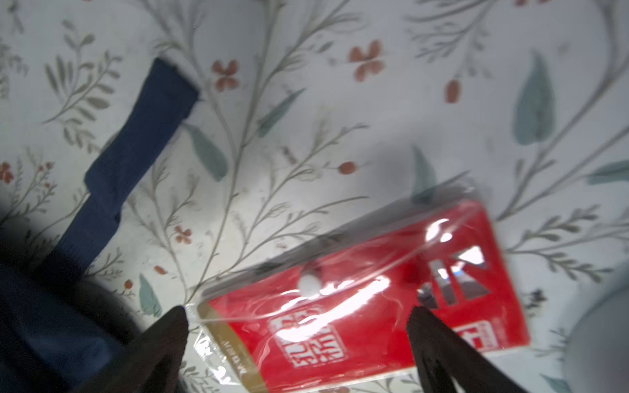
| estimated depth of pixel (183,329) | 89 millimetres. |
| camera proximity pixel (176,298) vs pixel (563,315) | Pixel (563,315). |
| 3D distance between pixel (176,298) and pixel (48,361) | 73 millimetres. |
| distance from camera to pixel (432,128) | 98 millimetres. |
| pixel (69,147) depth from viewpoint | 123 millimetres. |
| range to pixel (555,233) | 105 millimetres. |
| pixel (48,361) distance to camera | 126 millimetres. |
| pixel (555,233) ↔ pixel (69,147) distance | 250 millimetres. |
